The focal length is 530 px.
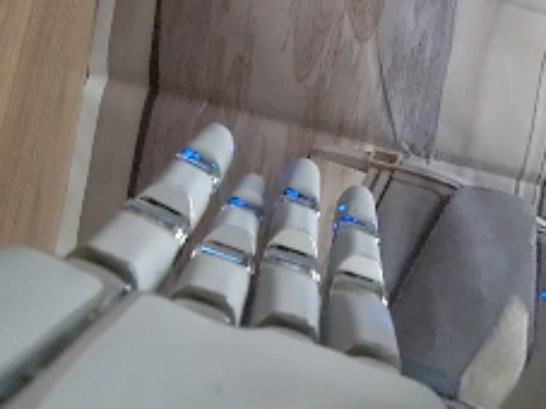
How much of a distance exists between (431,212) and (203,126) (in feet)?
0.67

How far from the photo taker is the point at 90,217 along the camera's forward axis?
479 millimetres

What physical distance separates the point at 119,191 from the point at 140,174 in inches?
0.86

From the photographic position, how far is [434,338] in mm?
462

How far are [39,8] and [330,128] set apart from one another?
0.21m

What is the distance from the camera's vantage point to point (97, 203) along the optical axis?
47.8cm

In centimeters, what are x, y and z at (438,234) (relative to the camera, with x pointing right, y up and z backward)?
(14.4, -2.4, -43.9)

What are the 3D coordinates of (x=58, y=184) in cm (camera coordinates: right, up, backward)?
(-16.3, 1.5, -45.6)

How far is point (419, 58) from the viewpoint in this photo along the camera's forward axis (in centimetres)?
42.7

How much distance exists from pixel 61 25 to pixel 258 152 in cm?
16.3

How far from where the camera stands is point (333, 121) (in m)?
0.44

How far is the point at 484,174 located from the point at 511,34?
11.2 centimetres

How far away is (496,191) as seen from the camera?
432 millimetres

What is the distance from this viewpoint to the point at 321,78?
436 mm

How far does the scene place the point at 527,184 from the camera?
430 mm

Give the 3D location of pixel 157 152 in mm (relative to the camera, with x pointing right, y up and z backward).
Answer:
(-92, 40, -471)

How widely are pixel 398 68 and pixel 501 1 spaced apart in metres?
0.11

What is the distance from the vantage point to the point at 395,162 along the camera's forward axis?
434 mm
